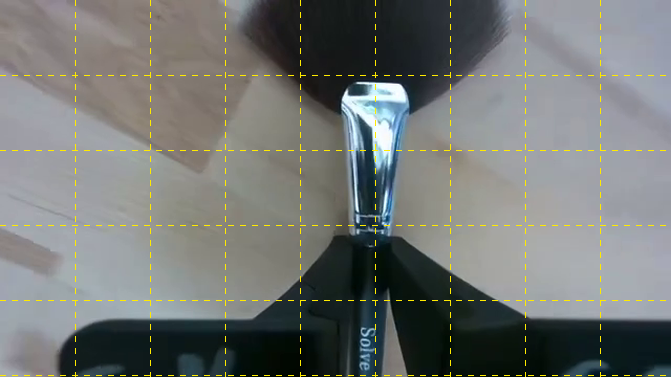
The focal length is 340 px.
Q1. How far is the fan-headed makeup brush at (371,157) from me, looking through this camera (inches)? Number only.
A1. 3.7

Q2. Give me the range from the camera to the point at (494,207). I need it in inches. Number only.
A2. 4.2

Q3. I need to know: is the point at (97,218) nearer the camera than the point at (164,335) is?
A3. No.

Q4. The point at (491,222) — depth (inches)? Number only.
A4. 4.2

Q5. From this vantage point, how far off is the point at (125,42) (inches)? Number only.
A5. 3.5

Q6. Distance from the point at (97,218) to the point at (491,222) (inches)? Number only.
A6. 4.7

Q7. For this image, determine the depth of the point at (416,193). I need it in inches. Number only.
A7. 4.1

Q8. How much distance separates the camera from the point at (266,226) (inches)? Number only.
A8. 4.0

